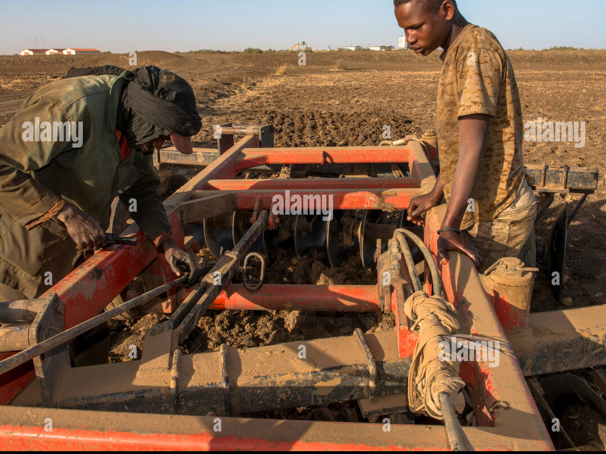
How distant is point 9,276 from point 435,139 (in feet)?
12.3

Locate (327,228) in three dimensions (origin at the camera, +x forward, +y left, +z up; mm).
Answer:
(3774, -191, -11)

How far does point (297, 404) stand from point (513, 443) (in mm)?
780

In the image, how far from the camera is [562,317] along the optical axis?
81.7 inches

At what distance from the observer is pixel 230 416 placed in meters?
1.75

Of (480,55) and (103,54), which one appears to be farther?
(103,54)

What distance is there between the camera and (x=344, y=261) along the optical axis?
425cm

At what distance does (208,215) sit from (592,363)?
7.42 ft

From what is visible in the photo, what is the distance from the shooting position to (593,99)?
14.4 meters

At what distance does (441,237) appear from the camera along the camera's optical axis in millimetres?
2191

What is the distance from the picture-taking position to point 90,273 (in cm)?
214

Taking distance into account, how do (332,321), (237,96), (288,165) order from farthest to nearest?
(237,96) → (288,165) → (332,321)

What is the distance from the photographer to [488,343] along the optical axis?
162 cm

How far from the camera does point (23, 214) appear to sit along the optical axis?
2.13 m

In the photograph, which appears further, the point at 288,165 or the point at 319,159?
the point at 288,165

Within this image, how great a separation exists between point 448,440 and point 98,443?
99 centimetres

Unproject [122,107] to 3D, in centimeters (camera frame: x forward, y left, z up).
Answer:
(236, 87, 57)

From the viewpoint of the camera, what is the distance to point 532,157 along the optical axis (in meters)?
8.33

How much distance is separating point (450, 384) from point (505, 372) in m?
0.35

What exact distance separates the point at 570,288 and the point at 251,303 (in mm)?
2899

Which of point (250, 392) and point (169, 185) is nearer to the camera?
point (250, 392)

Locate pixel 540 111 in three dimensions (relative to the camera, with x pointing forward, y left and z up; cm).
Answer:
(1279, -618, 300)
